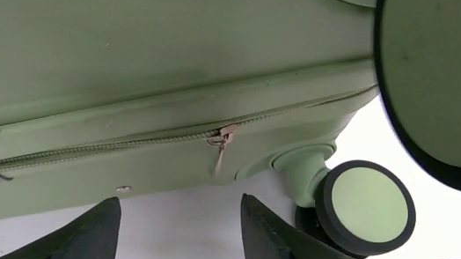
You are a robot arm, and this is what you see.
The wheel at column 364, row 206 is placed, relative to the luggage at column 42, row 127, to the right in this shot.
toward the wheel, the camera-relative depth direction for the luggage: farther
Toward the wheel, the luggage must move in the image in this vertical direction: down.
